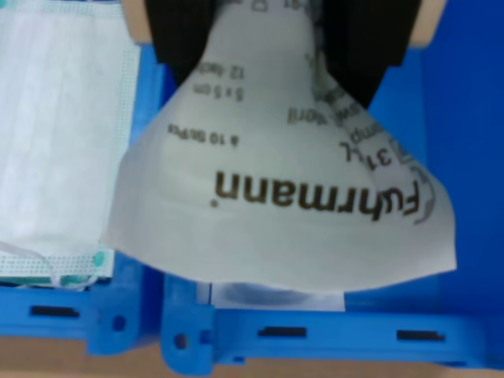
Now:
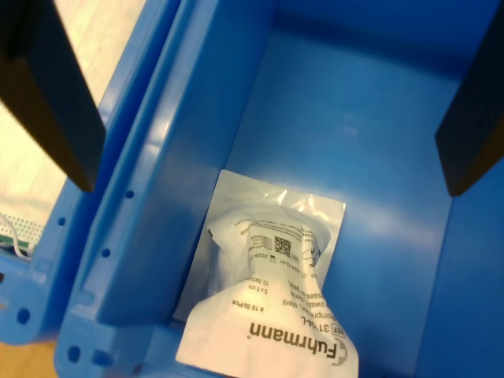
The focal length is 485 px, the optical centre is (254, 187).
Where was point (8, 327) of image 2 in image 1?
[106, 338]
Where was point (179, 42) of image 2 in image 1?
hidden
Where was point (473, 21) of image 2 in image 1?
out of view
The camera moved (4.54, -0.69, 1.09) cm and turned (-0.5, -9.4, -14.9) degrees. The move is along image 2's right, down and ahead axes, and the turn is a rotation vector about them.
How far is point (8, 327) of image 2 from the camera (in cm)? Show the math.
Match in image 1: (106, 338)
Lens distortion: small
Without the rotation = (106, 338) rotated by (0.5, 9.4, 14.9) degrees = (158, 296)
Parallax in x = 158 - 8 = 150 px
Pixels from centre = 158 - 254 = -96 px
Depth = (focal length · move right - pixels from centre · move ahead) / parallax = (485 · 4.54 - (-96) · 1.09) / 150 = (2201.9 - (-104.64)) / 150 = 2306.54 / 150 = 15.4 cm
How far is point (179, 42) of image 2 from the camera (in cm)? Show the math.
Match in image 1: hidden, so can't triangulate
Estimated depth ≈ 17.4 cm
